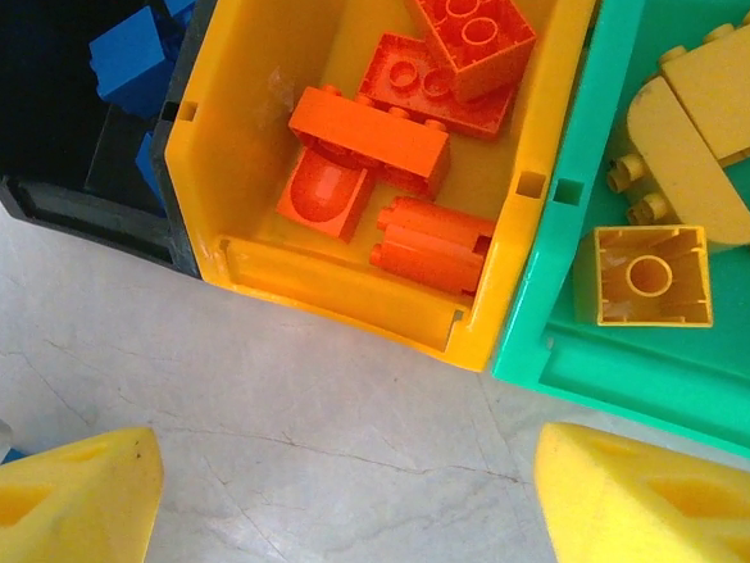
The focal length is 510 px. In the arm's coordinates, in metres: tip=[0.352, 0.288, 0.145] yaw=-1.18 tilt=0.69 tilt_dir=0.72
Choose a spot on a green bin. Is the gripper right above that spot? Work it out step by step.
Green bin: at (575, 363)
Where the gripper would land: (423, 397)
Gap right in the image: about 0.055 m
Gap up in the image: about 0.014 m
Image right, in the arm's axes = (cos(yaw), sin(yaw)) = (cos(-1.18), sin(-1.18)) = (0.381, -0.925)
Image up, in the arm's axes = (-sin(yaw), cos(yaw)) = (0.925, 0.381)
Move = gap right * image right + gap up * image up = 0.055 * (0.381, -0.925) + 0.014 * (0.925, 0.381) = (0.034, -0.046) m
Target = tip + move = (0.352, 0.288) + (0.034, -0.046) = (0.386, 0.242) m
Distance to move = sqrt(0.034^2 + (-0.046)^2) = 0.057 m
Lined up (within 0.02 m)? 0.057 >= 0.02, so no
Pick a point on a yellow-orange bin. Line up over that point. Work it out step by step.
Yellow-orange bin: at (318, 293)
Where the gripper would land: (423, 397)
Gap right in the image: about -0.033 m
Gap up in the image: about 0.042 m
Image right, in the arm's axes = (cos(yaw), sin(yaw)) = (cos(-1.18), sin(-1.18)) = (0.381, -0.925)
Image up, in the arm's axes = (-sin(yaw), cos(yaw)) = (0.925, 0.381)
Move = gap right * image right + gap up * image up = -0.033 * (0.381, -0.925) + 0.042 * (0.925, 0.381) = (0.026, 0.047) m
Target = tip + move = (0.352, 0.288) + (0.026, 0.047) = (0.378, 0.335) m
Distance to move = sqrt(0.026^2 + 0.047^2) = 0.054 m
Already lined up (within 0.02 m)? 0.054 >= 0.02, so no
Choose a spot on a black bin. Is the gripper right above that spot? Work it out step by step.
Black bin: at (62, 209)
Where the gripper would land: (423, 397)
Gap right in the image: about -0.162 m
Gap up in the image: about 0.087 m
Image right, in the arm's axes = (cos(yaw), sin(yaw)) = (cos(-1.18), sin(-1.18)) = (0.381, -0.925)
Image up, in the arm's axes = (-sin(yaw), cos(yaw)) = (0.925, 0.381)
Move = gap right * image right + gap up * image up = -0.162 * (0.381, -0.925) + 0.087 * (0.925, 0.381) = (0.019, 0.183) m
Target = tip + move = (0.352, 0.288) + (0.019, 0.183) = (0.371, 0.471) m
Distance to move = sqrt(0.019^2 + 0.183^2) = 0.184 m
Lined up (within 0.02 m)? 0.184 >= 0.02, so no
